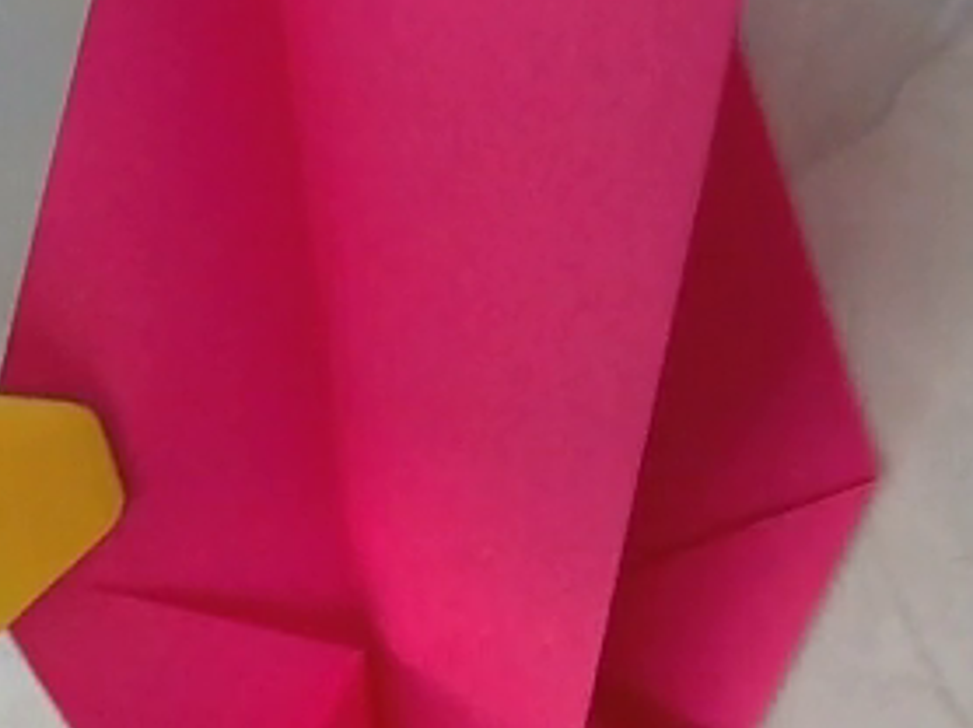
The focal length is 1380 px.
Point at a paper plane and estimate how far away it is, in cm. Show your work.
Pixel: (428, 362)
Opposite edges: (115, 448), (813, 613)
Apparent span = sqrt((813 - 115)^2 + (613 - 448)^2) = 717 px
Physical span ≈ 8.7 cm
Depth = focal length * physical span / apparent span = 1380 * 8.7 / 717 = 16.7 cm
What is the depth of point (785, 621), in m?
0.167
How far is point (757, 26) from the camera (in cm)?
16.9
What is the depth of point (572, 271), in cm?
13.8
